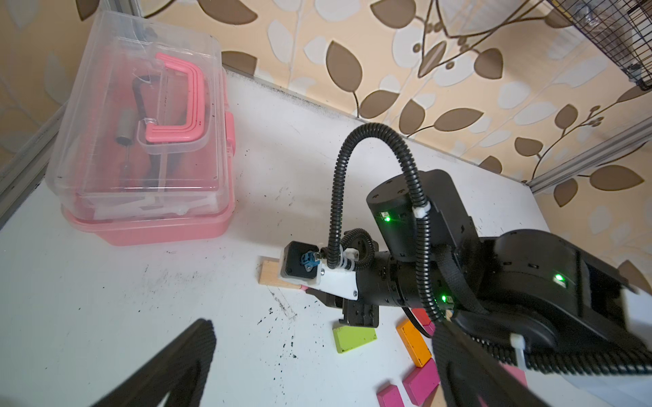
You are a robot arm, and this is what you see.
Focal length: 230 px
Please state the horizontal and vertical adjustment that aligns the gripper's axis with the pink translucent box @ x=139, y=180. Use cm. Positive means right and up.
(-18.2, +0.6)

Please state the horizontal and vertical adjustment that aligns the gripper's axis with the lime green block @ x=351, y=336. Use cm. Use signs: + is right and up.
(+3.8, -21.6)

Please state the horizontal and vertical adjustment that aligns the gripper's axis with the wood block @ x=411, y=336. Use cm. Positive means right and up.
(+13.5, -24.8)

Please state the horizontal and vertical adjustment that aligns the gripper's axis with the pink block @ x=422, y=380. Use cm. Count right and up as positive.
(+14.1, -27.8)

How far should the end effector advance along its axis to be level with the lime green block @ x=351, y=336 in cm?
14.4

